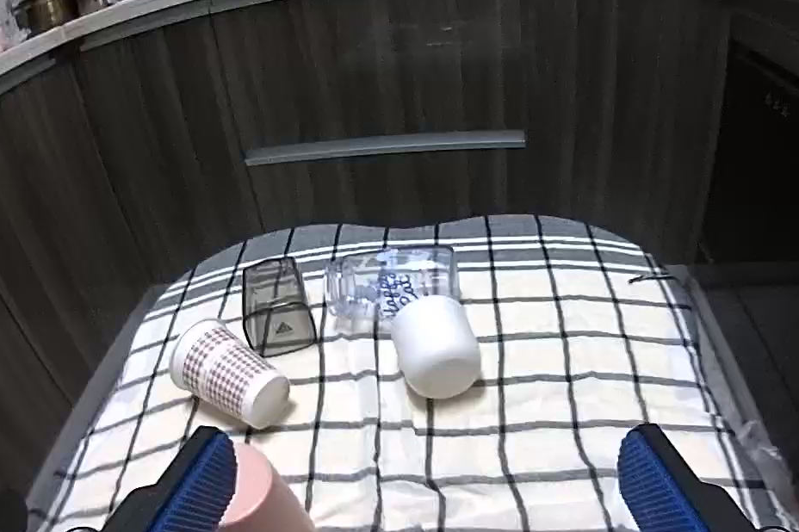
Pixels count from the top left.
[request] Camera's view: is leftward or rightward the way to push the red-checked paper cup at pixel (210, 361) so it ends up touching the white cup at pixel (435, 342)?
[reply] rightward
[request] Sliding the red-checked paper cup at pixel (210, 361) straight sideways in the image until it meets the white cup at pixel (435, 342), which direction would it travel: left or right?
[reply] right
